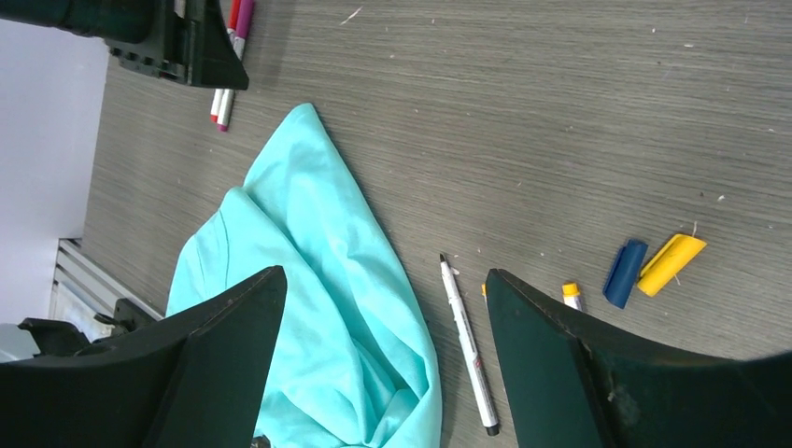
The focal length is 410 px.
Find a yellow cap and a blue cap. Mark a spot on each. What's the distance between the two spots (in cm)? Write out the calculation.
Yellow cap: pixel (670, 263), depth: about 23.0 cm
Blue cap: pixel (623, 273), depth: about 24.3 cm
Offset in the image plane: about 2.1 cm
Depth offset = 24.3 - 23.0 = 1.3 cm
Straight-line distance = sqrt(offset in the image plane^2 + depth offset^2) = sqrt(2.1^2 + 1.3^2) = 2.5 cm
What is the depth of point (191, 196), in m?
0.47
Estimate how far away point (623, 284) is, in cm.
24.2
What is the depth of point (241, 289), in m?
0.12
